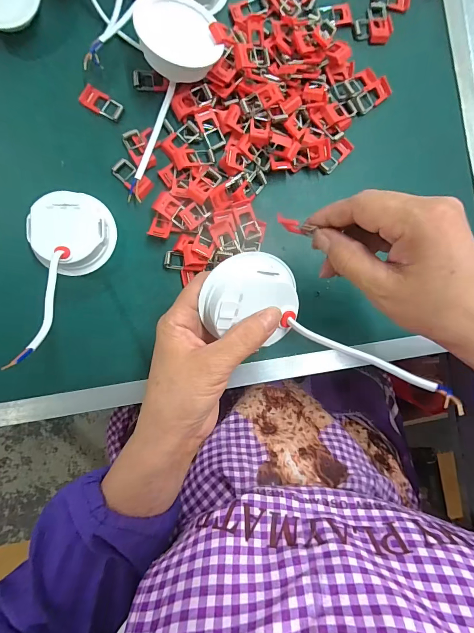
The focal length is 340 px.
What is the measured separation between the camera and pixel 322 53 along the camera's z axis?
0.31 metres

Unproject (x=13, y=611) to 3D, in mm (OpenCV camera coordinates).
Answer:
(-147, 193, 222)

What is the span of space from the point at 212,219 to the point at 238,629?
0.928ft

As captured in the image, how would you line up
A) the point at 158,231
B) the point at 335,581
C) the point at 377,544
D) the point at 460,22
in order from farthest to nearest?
the point at 460,22 > the point at 158,231 > the point at 377,544 > the point at 335,581

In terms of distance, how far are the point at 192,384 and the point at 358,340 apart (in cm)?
16.5

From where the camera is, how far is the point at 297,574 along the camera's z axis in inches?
7.31

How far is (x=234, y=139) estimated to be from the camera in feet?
1.02

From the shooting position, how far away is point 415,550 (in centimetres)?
19.5

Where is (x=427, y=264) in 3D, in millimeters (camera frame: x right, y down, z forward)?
(101, -28, 177)

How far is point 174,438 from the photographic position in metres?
0.21

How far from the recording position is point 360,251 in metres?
0.20

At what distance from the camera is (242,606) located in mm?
178

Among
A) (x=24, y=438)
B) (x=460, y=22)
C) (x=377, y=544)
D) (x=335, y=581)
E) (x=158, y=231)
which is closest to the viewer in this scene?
(x=335, y=581)

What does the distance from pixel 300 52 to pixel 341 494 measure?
14.67 inches

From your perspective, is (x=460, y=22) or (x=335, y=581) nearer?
(x=335, y=581)

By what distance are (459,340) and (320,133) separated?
0.23 m

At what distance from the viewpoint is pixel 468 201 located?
32.9cm

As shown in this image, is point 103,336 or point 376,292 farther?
point 103,336

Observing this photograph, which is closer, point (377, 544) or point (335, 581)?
point (335, 581)

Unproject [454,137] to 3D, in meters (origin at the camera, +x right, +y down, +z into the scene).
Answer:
(0.214, -0.176, 0.329)

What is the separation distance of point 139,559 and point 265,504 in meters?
0.09

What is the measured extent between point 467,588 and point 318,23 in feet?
1.45

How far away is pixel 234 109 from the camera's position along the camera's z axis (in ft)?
1.00
